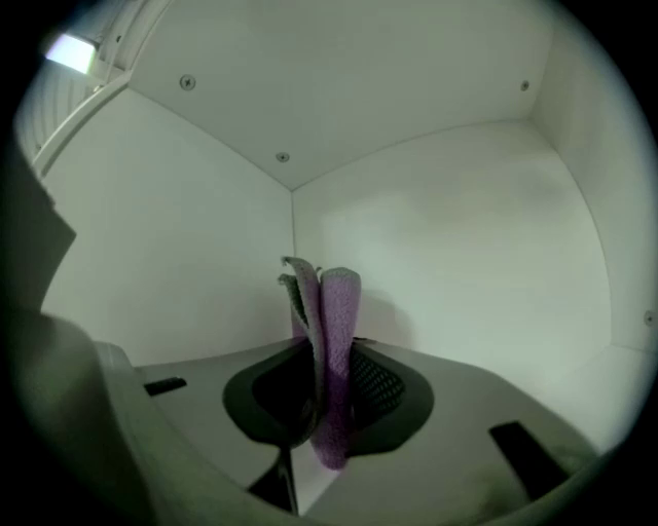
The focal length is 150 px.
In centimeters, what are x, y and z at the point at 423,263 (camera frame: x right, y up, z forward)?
(8.8, -0.2, 13.3)

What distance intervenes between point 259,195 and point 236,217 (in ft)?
0.165

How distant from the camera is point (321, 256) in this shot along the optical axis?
18.6cm

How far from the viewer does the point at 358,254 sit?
165 mm

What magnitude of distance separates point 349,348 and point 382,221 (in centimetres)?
12.6

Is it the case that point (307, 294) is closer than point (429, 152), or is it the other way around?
point (307, 294)

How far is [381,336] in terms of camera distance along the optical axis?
140 millimetres

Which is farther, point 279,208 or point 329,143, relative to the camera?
point 279,208

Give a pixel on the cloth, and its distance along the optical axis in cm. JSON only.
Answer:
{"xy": [331, 349], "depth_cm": 8.6}

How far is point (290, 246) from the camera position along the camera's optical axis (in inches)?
7.99

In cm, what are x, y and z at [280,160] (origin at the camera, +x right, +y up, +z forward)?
(-6.3, 12.7, 17.2)

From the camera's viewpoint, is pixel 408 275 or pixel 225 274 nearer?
pixel 225 274

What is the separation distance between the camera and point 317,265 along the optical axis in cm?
18.7

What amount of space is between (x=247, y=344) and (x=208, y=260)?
7.8 cm

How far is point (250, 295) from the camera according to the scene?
133mm

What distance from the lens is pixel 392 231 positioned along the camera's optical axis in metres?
0.151

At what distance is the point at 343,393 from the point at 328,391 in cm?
1.0

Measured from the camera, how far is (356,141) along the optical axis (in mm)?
156
